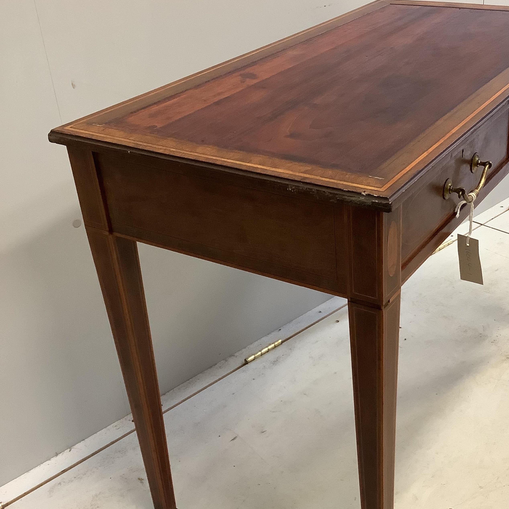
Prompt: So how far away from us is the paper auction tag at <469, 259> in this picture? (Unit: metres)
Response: 1.652 m

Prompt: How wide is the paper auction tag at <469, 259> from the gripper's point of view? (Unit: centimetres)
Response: 3.2 cm

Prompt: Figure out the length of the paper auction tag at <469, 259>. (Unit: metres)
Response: 0.074 m

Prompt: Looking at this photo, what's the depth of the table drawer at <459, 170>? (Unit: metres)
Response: 1.536 m

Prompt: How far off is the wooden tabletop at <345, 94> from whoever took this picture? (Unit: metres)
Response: 1.602 m

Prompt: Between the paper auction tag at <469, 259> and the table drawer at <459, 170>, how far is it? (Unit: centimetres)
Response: 17.3 cm

